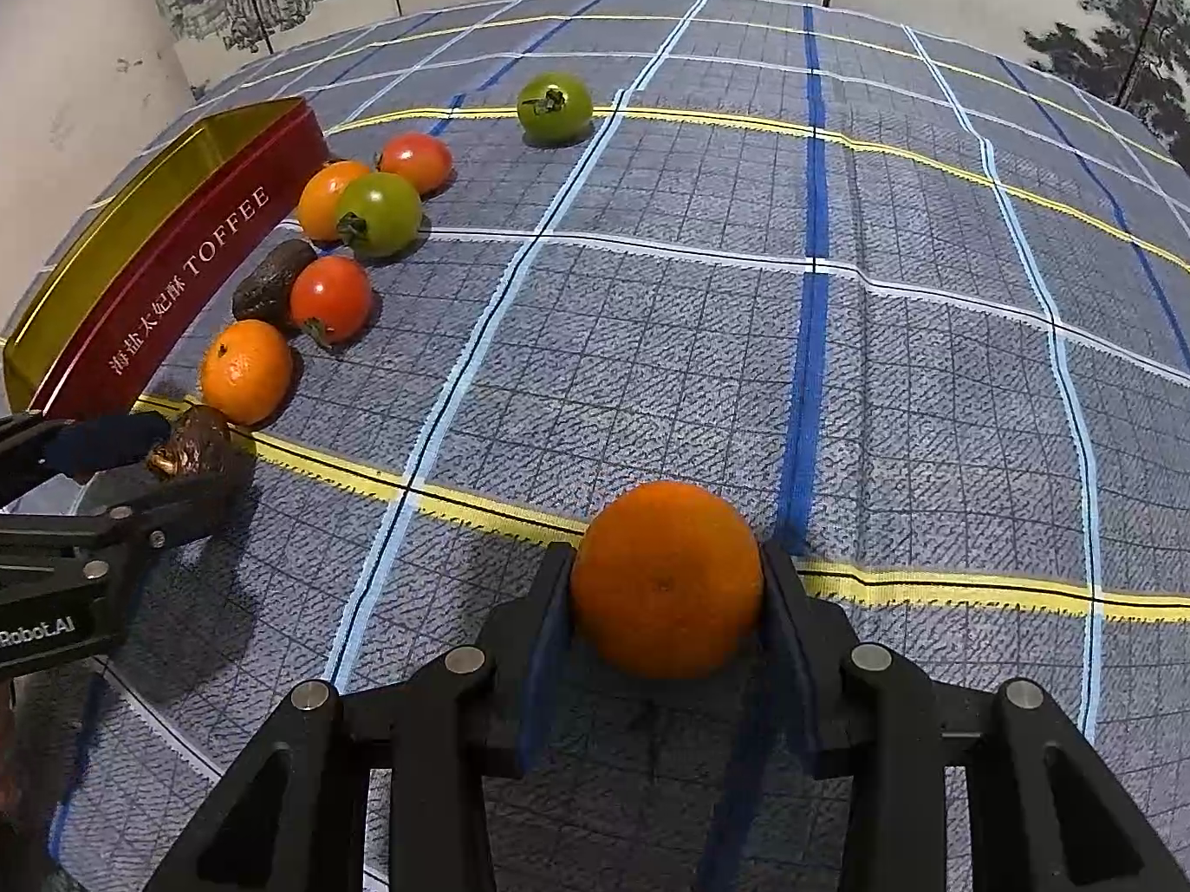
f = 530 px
[request] Not the length, the width: how wide is the orange fruit located at (665, 574)?
[reply] 3.7 centimeters
[request] Give the depth of the orange fruit located at (665, 574) relative to the camera.
[reply] 9.5 centimeters
[request] What's the camera's distance to the green tomato located at (554, 100)?
[reply] 21.1 centimeters
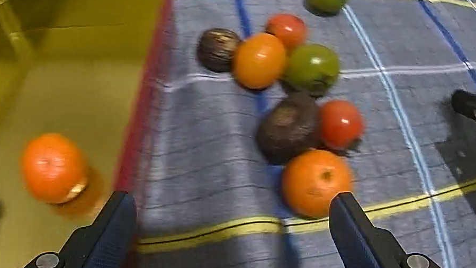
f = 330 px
[request] Not the length, the width: how wide is the dark fruit located at (287, 131)?
[reply] 4.0 centimeters
[request] Give the depth of the green tomato located at (313, 67) relative to the camera.
[reply] 20.5 centimeters
[request] What's the camera's distance to the dark fruit located at (287, 131)?
[reply] 17.8 centimeters
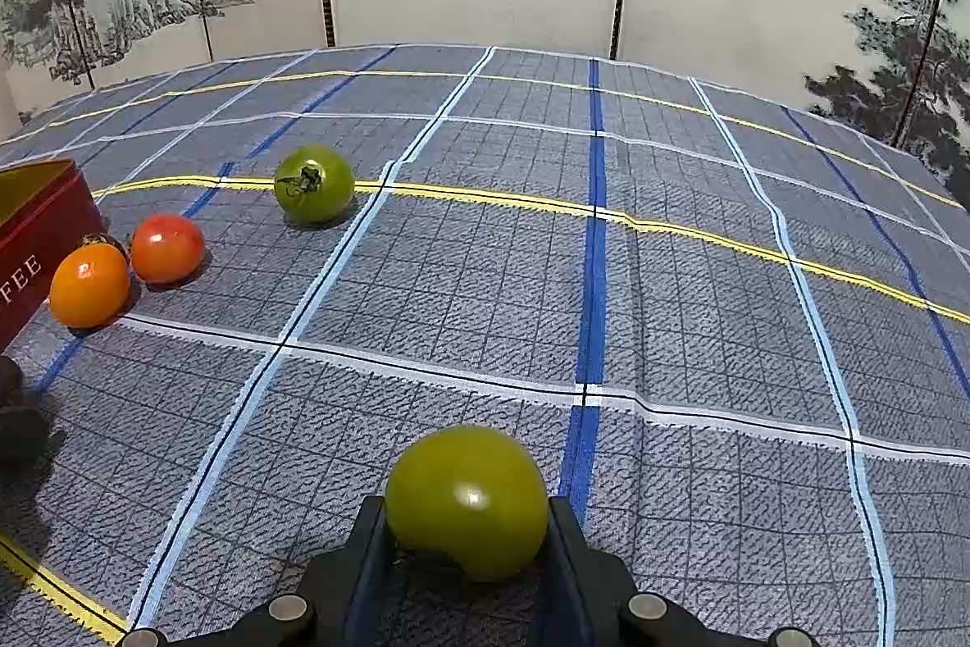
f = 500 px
[request] Not the length, the width: how wide is the green tomato located at (465, 490)?
[reply] 3.6 centimeters
[request] Give the depth of the orange fruit located at (91, 283) relative to the camera.
[reply] 16.3 centimeters
[request] What's the camera's distance to the green tomato located at (465, 490)?
[reply] 10.0 centimeters
